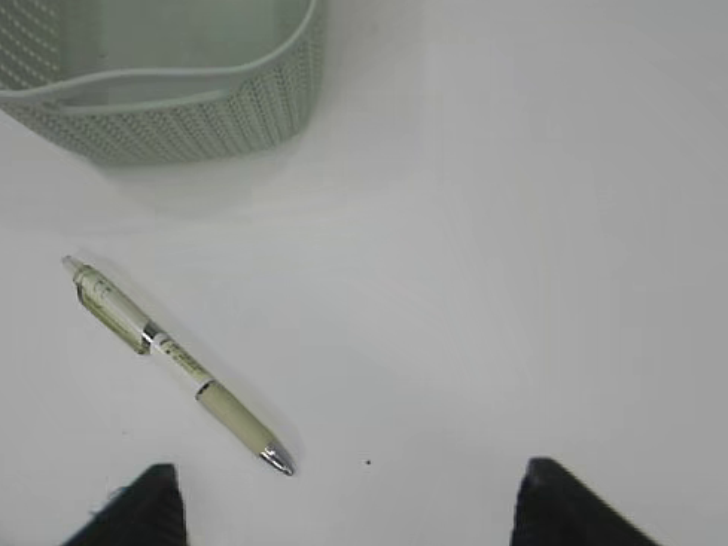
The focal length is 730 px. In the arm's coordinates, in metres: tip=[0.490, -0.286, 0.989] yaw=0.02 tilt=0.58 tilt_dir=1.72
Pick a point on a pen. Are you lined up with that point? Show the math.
Pen: pixel (99, 293)
Where the gripper would land: (375, 454)
Offset right in the picture: about -0.126 m
Offset up in the picture: about 0.074 m
Picture right, in the arm's axes = (cos(yaw), sin(yaw)) = (cos(0.02), sin(0.02)) = (1.000, 0.020)
Picture up, in the arm's axes = (-sin(yaw), cos(yaw)) = (-0.020, 1.000)
Move = offset right * picture right + offset up * picture up = -0.126 * (1.000, 0.020) + 0.074 * (-0.020, 1.000) = (-0.127, 0.071) m
New position = tip + move = (0.490, -0.286) + (-0.127, 0.071) = (0.363, -0.215) m
Length of the move = sqrt((-0.127)^2 + 0.071^2) = 0.145 m
Lined up (within 0.02 m)? 0.145 >= 0.02, so no
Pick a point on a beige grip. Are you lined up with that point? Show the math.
Beige grip: pixel (215, 394)
Where the gripper would land: (375, 454)
Offset right in the picture: about -0.070 m
Offset up in the picture: about 0.026 m
Picture right, in the arm's axes = (cos(yaw), sin(yaw)) = (cos(0.02), sin(0.02)) = (1.000, 0.020)
Picture up, in the arm's axes = (-sin(yaw), cos(yaw)) = (-0.020, 1.000)
Move = offset right * picture right + offset up * picture up = -0.070 * (1.000, 0.020) + 0.026 * (-0.020, 1.000) = (-0.071, 0.025) m
New position = tip + move = (0.490, -0.286) + (-0.071, 0.025) = (0.419, -0.261) m
Length of the move = sqrt((-0.071)^2 + 0.025^2) = 0.075 m
Lined up (within 0.02 m)? 0.075 >= 0.02, so no
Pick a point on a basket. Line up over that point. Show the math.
Basket: pixel (121, 81)
Where the gripper would land: (375, 454)
Offset right in the picture: about -0.086 m
Offset up in the picture: about 0.133 m
Picture right, in the arm's axes = (cos(yaw), sin(yaw)) = (cos(0.02), sin(0.02)) = (1.000, 0.020)
Picture up, in the arm's axes = (-sin(yaw), cos(yaw)) = (-0.020, 1.000)
Move = offset right * picture right + offset up * picture up = -0.086 * (1.000, 0.020) + 0.133 * (-0.020, 1.000) = (-0.089, 0.131) m
New position = tip + move = (0.490, -0.286) + (-0.089, 0.131) = (0.401, -0.155) m
Length of the move = sqrt((-0.089)^2 + 0.131^2) = 0.158 m
Already lined up (within 0.02 m)? 0.158 >= 0.02, so no
